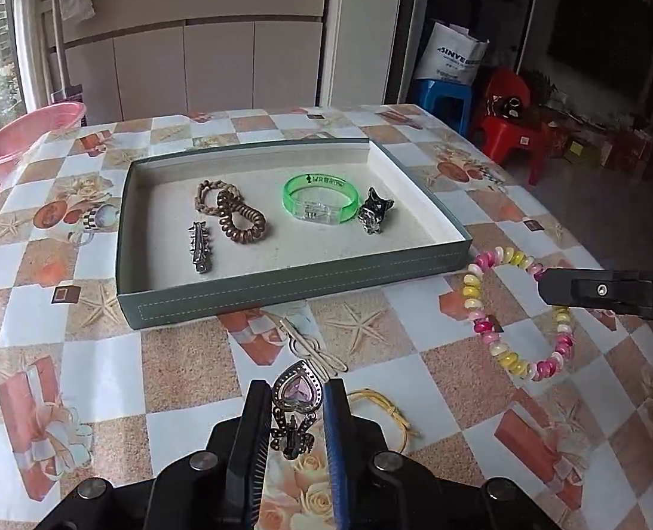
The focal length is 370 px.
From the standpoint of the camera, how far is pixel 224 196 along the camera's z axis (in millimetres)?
328

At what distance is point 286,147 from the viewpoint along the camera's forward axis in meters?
0.414

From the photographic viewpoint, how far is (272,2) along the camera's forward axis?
1.202 metres

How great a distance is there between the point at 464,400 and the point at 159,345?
0.215 meters

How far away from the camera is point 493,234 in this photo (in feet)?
1.263

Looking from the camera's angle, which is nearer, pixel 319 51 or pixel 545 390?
pixel 545 390

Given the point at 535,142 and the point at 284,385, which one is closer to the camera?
the point at 284,385

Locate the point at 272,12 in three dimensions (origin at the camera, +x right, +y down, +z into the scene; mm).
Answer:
(-195, -1036, 1233)

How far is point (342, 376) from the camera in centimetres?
23.4

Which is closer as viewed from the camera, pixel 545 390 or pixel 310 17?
pixel 545 390

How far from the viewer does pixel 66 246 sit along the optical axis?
283 millimetres

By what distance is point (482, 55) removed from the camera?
1.454 meters

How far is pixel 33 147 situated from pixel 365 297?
561mm

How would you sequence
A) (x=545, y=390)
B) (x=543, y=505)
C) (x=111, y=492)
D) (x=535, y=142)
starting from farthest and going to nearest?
(x=535, y=142) → (x=545, y=390) → (x=543, y=505) → (x=111, y=492)

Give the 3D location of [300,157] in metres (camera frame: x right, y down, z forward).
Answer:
(-0.030, -0.129, 0.428)

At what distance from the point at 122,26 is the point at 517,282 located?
1533 mm

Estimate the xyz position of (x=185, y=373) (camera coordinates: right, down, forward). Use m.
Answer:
(-0.092, 0.070, 0.221)

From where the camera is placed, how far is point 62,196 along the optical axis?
340 millimetres

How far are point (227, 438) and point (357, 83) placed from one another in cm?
161.5

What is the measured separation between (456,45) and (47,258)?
69.31 inches

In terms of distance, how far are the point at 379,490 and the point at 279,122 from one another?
1.818 ft

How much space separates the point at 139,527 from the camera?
0.057m

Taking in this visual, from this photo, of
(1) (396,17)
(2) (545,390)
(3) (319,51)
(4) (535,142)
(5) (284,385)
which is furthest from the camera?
(4) (535,142)
